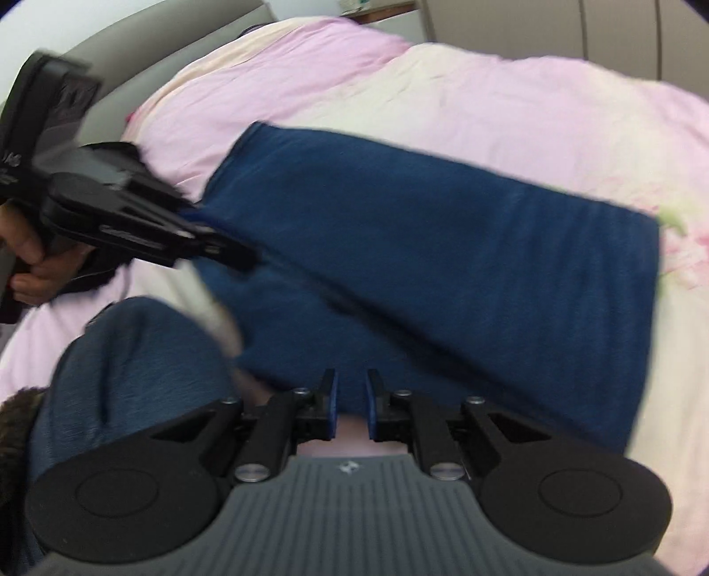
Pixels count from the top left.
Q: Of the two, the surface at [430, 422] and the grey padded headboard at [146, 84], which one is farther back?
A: The grey padded headboard at [146, 84].
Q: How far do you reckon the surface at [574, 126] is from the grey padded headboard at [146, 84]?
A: About 103.8 cm.
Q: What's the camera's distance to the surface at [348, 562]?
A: About 3.7 cm.
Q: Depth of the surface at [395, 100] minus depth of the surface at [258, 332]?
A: About 21.1 cm.
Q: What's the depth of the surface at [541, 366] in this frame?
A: About 16.8 cm.
